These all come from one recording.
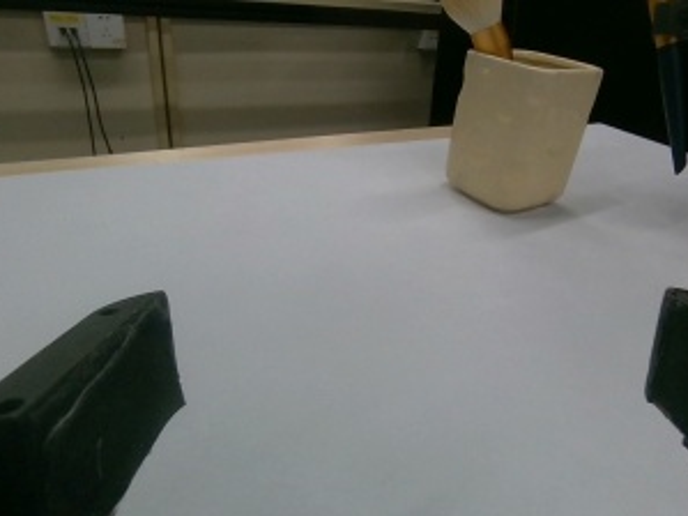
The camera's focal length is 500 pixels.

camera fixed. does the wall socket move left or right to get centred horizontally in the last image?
right
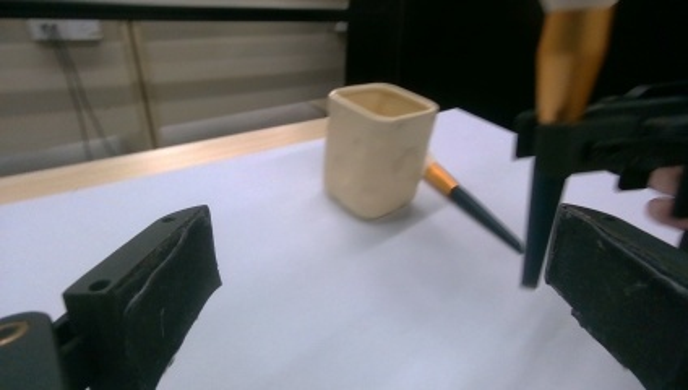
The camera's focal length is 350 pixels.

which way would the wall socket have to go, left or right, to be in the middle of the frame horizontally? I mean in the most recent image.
right
